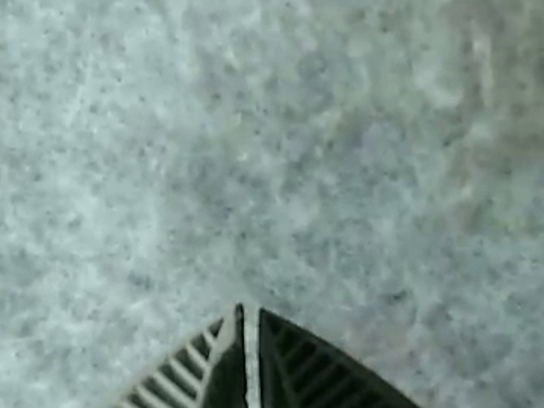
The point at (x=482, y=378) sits 5 inches from the camera.
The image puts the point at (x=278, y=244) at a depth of 5 inches.
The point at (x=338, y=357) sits 4 inches from the camera.
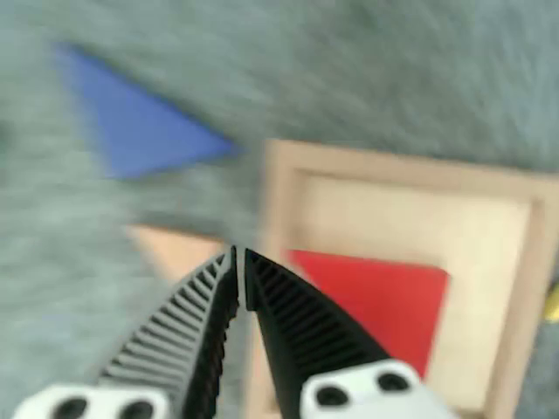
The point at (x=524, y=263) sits 6 inches from the camera.
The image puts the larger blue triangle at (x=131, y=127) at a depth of 5 inches.
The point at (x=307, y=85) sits 5 inches from the camera.
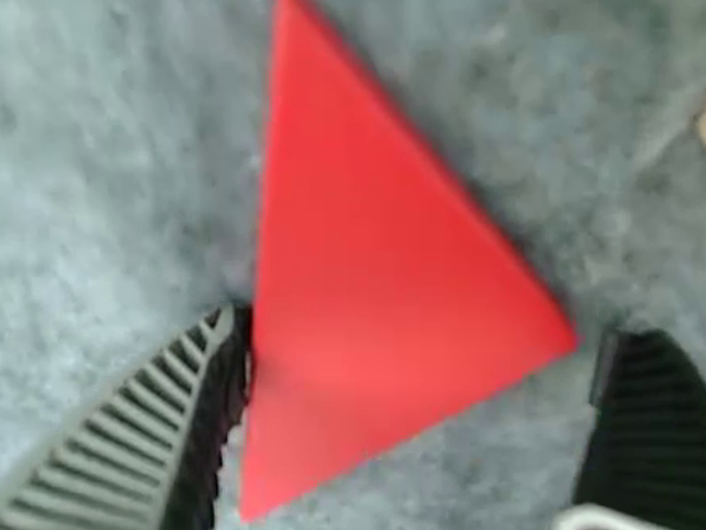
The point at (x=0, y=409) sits 5 inches from the camera.
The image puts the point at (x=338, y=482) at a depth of 6 inches.
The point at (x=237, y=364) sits 5 inches from the camera.
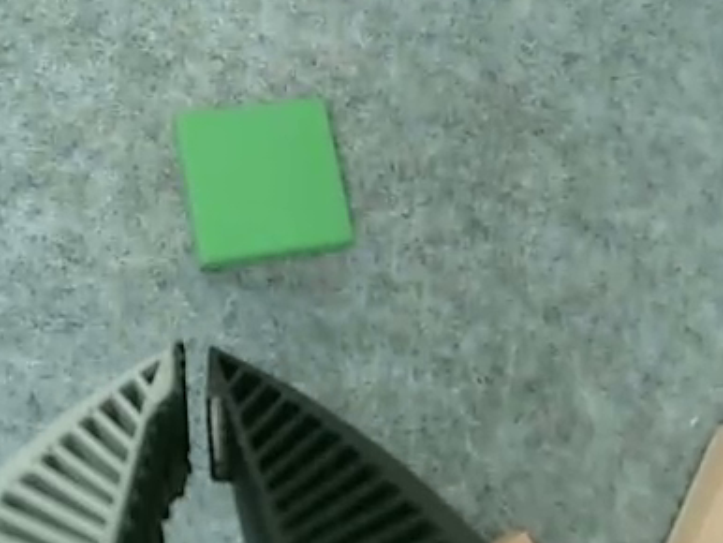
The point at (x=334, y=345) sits 7 inches from the camera.
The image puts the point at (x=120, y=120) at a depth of 7 inches.
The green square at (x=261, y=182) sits 7 inches from the camera.
